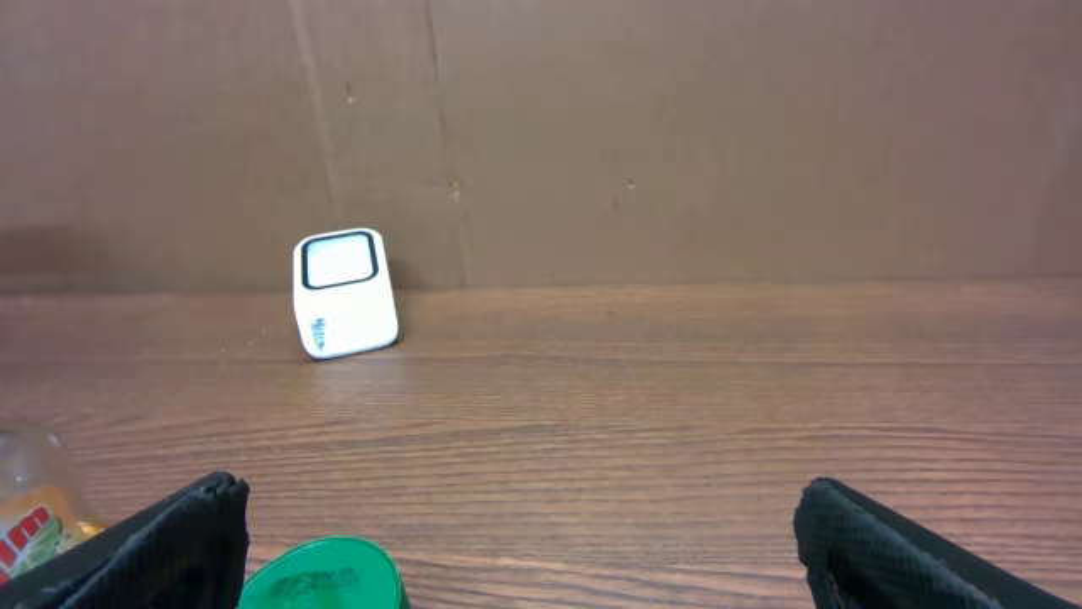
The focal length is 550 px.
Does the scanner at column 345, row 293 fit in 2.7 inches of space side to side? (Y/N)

N

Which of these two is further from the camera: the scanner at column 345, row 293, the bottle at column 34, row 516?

The scanner

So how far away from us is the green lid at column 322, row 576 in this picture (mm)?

~207 millimeters

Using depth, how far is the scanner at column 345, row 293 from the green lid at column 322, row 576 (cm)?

~34 centimeters

